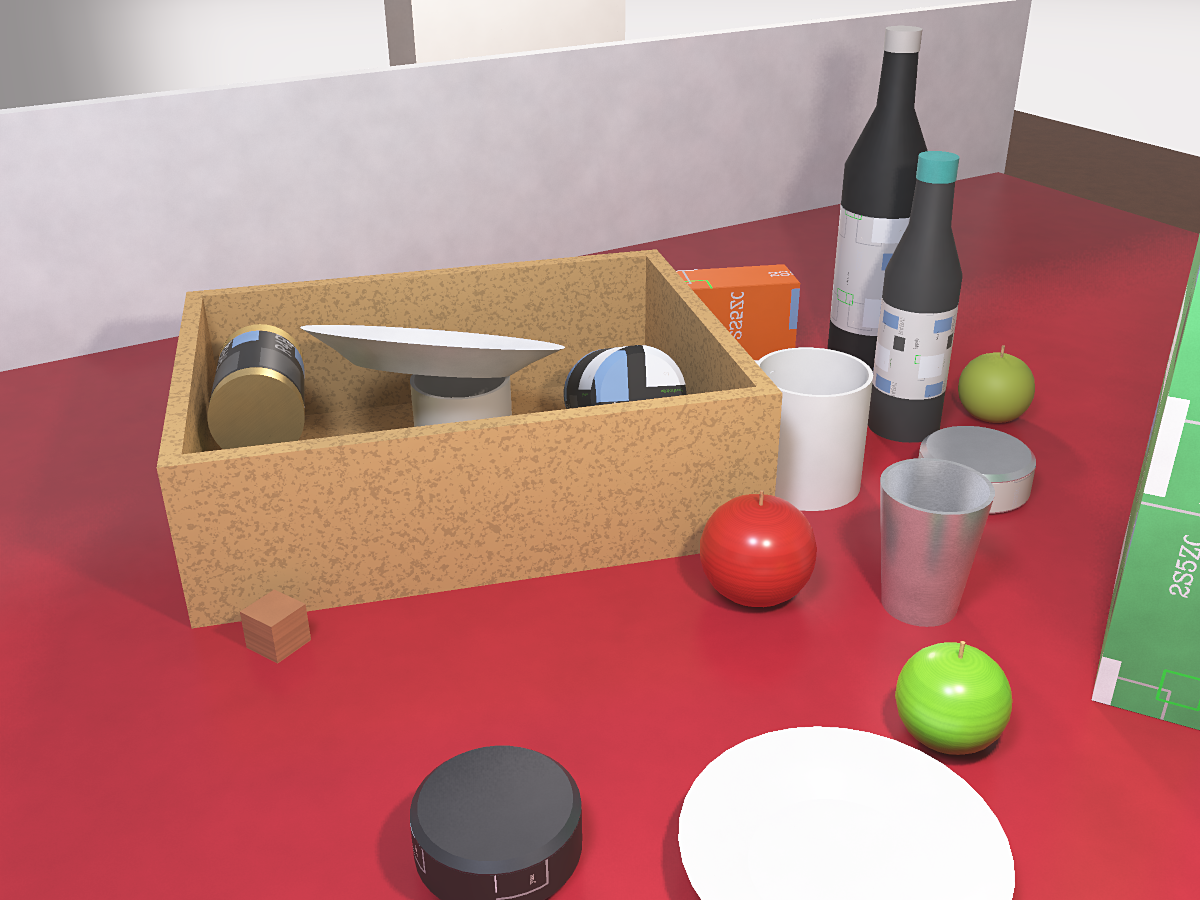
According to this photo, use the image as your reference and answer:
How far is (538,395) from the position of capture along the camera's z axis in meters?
1.051

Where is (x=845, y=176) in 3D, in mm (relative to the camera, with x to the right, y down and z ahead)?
(216, -241, 1033)

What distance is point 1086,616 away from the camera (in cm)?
76.5

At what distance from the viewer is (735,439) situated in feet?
2.606

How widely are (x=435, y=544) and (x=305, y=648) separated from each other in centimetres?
10.5

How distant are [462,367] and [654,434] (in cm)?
13.9

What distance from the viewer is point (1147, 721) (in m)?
0.677

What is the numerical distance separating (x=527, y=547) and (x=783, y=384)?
0.848ft

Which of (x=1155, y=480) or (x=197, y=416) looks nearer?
(x=1155, y=480)

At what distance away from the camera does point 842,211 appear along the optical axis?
104.7 centimetres

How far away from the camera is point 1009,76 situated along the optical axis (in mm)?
1615

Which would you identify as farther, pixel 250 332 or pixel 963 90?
pixel 963 90

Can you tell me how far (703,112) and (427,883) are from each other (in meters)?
1.041

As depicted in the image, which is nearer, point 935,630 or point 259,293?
point 935,630

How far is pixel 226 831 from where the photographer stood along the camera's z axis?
2.001 ft

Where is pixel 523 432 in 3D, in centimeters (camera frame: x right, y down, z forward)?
(-4.9, -1.1, 75.2)

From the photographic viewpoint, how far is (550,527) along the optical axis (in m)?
0.792

